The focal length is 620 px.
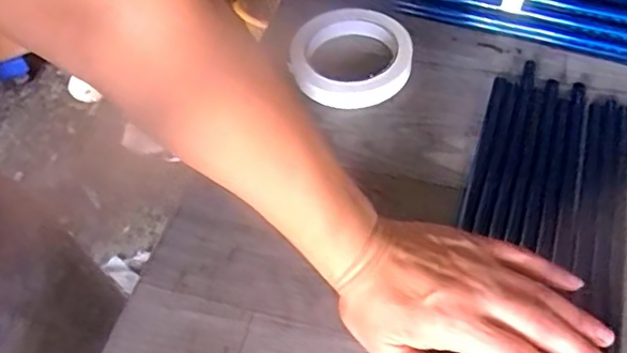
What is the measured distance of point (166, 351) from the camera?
0.399 m

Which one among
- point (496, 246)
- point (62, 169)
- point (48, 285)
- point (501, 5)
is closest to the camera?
point (496, 246)

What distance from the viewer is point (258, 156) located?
323 millimetres

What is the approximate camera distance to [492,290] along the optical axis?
0.359 meters

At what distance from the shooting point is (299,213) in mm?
353

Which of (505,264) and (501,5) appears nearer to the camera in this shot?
(505,264)

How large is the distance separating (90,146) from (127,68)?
135.7cm

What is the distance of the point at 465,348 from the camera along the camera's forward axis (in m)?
0.348

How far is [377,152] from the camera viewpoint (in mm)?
467

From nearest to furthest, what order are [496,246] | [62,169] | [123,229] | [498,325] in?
[498,325]
[496,246]
[123,229]
[62,169]

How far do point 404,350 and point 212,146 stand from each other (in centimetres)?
15.7

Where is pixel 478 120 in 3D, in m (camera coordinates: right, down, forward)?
(0.128, -0.044, 0.476)

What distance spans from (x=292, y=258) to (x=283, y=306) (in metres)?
0.035

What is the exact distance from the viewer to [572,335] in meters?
0.354

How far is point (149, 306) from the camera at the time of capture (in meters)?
0.415

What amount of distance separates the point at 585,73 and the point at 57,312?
485 mm

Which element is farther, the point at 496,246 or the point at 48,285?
the point at 48,285

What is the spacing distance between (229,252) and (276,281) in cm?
3.9

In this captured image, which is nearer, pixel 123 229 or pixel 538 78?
pixel 538 78

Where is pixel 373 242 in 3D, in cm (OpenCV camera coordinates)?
(3.7, 3.9, 37.9)

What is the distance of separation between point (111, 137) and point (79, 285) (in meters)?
1.000

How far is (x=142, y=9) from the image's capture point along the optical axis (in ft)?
0.838

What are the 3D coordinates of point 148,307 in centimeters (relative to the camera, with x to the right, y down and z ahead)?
(-10.6, 8.3, 41.5)
